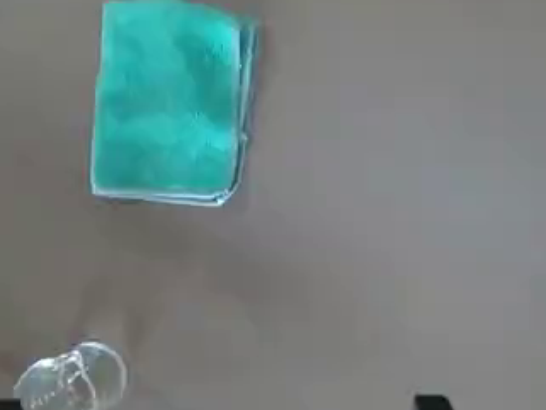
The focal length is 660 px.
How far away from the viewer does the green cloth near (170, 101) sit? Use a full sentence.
Relative to the camera, the green cloth near (170, 101) sits at a depth of 48.4 centimeters.
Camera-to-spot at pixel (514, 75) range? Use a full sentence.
Along the camera's viewing axis, the spot at pixel (514, 75) is 47.4 centimeters out.
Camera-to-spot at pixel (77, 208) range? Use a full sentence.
The image puts the spot at pixel (77, 208) at a depth of 50.9 centimeters.
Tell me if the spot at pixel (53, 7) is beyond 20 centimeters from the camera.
yep
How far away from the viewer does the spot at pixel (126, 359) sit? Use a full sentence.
The distance between the lens and the spot at pixel (126, 359) is 50.9 centimeters.
